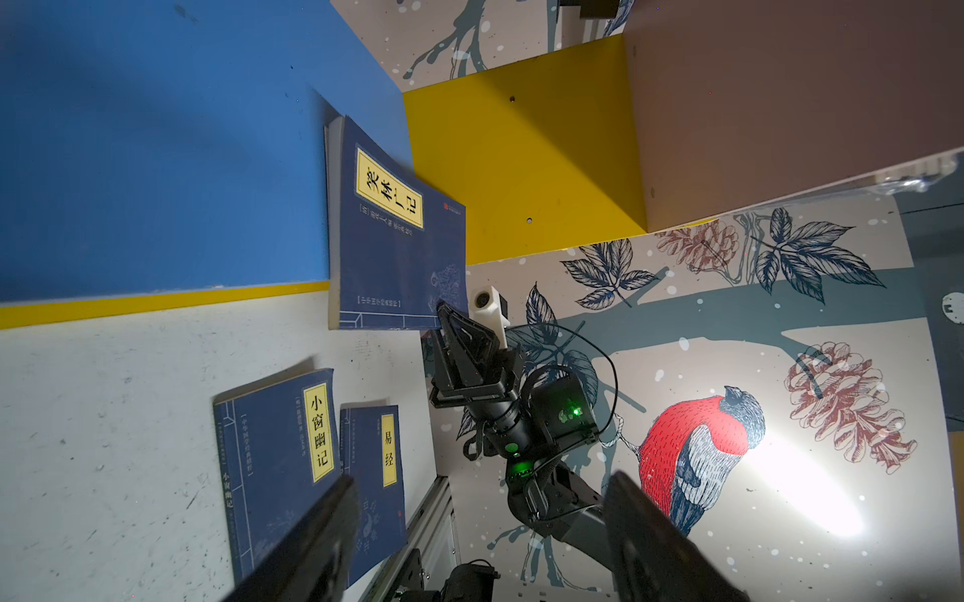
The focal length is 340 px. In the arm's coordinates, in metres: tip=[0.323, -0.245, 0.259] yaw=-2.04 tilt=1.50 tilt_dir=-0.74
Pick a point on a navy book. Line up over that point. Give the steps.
Navy book: pixel (369, 425)
Spot straight below the gripper: (161, 523)
Offset right in the picture ≈ 0.301 m
Offset up in the picture ≈ 0.200 m
Picture right, in the arm's axes = (cos(yaw), sin(yaw)) = (cos(-2.04), sin(-2.04)) = (-0.452, -0.892)
Picture up, in the arm's axes = (-sin(yaw), cos(yaw)) = (0.892, -0.452)
Move = offset right × picture right + offset up × picture up = 0.301 × (-0.452, -0.892) + 0.200 × (0.892, -0.452) = (0.042, -0.359) m
Goal = tip + move = (0.323, -0.245) + (0.042, -0.359) = (0.365, -0.604) m
Distance to move = √(0.042² + (-0.359)²) = 0.361 m
Lined up before moving (within 0.02 m)? 0.361 ≥ 0.02, so no
